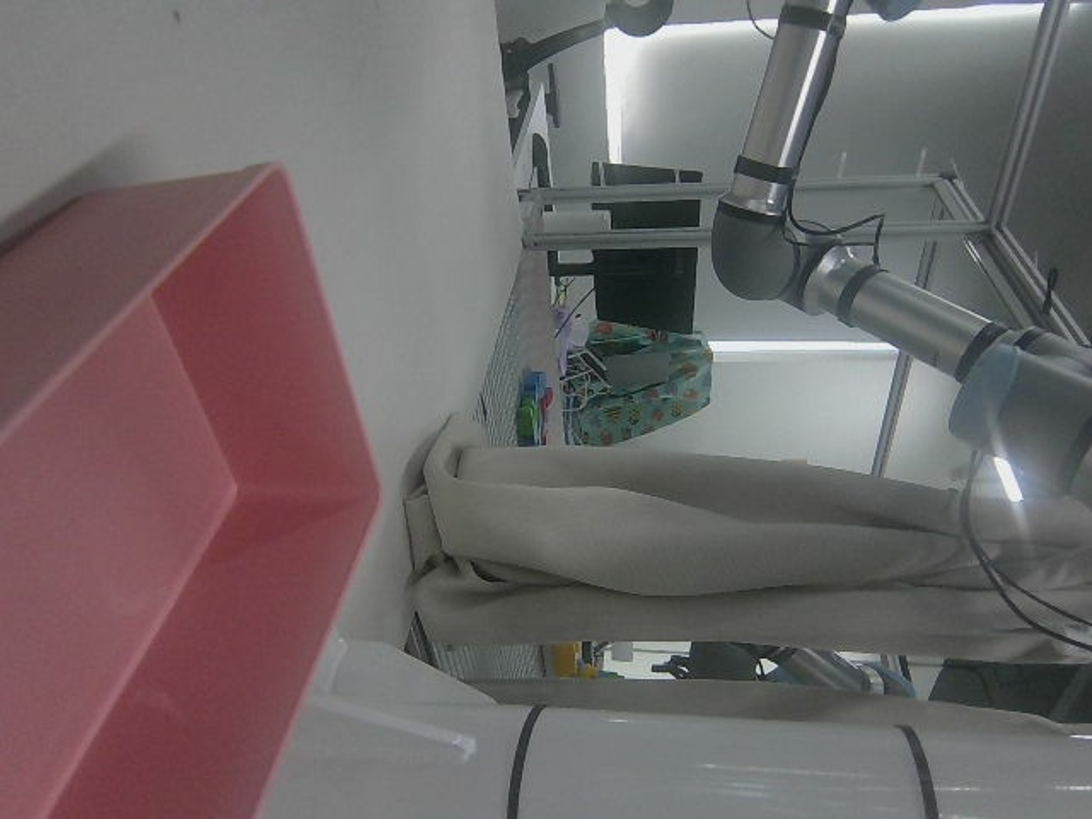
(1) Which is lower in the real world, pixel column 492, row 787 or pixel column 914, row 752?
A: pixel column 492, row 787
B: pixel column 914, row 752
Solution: A
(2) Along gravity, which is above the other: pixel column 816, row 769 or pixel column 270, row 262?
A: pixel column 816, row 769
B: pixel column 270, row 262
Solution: A
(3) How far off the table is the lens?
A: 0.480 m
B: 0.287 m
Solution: B
